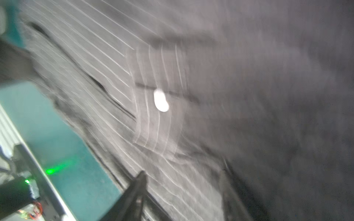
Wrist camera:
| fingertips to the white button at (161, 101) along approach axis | 2 in. |
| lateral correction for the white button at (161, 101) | Left. |
